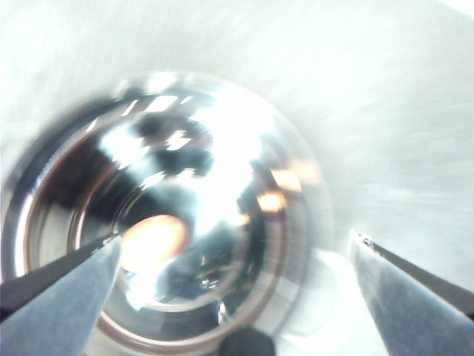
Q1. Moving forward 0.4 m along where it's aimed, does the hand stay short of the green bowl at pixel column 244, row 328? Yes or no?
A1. Not in view

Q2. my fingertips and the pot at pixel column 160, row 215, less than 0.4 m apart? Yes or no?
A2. Yes

